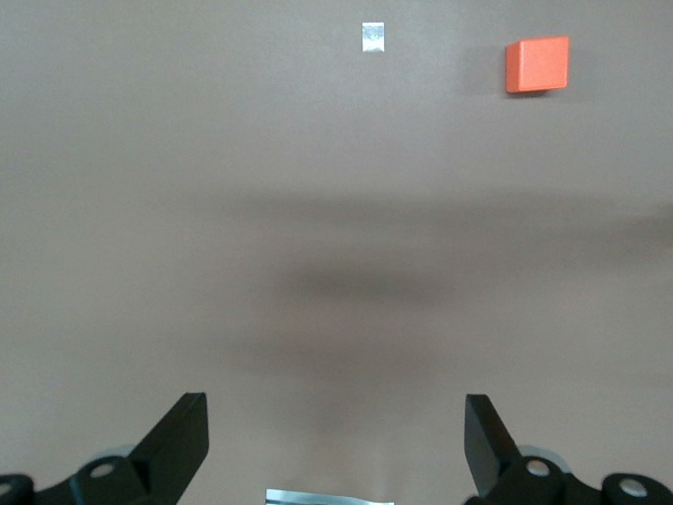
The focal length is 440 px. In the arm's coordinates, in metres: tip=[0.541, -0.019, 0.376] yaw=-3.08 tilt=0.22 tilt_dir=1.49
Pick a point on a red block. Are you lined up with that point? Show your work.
Red block: at (538, 61)
Going straight down, the gripper lands at: (366, 195)
Offset right in the image ≈ 0.178 m
Offset up in the image ≈ 0.145 m
Image right, in the arm's axes = (cos(yaw), sin(yaw)) = (cos(-3.08), sin(-3.08)) = (-0.998, -0.062)
Image up, in the arm's axes = (-sin(yaw), cos(yaw)) = (0.062, -0.998)
Move = offset right × image right + offset up × image up = 0.178 × (-0.998, -0.062) + 0.145 × (0.062, -0.998) = (-0.169, -0.156) m
New position = tip + move = (0.541, -0.019) + (-0.169, -0.156) = (0.372, -0.175) m
Distance to move = √((-0.169)² + (-0.156)²) = 0.230 m
Lined up (within 0.02 m)? 0.230 ≥ 0.02, so no
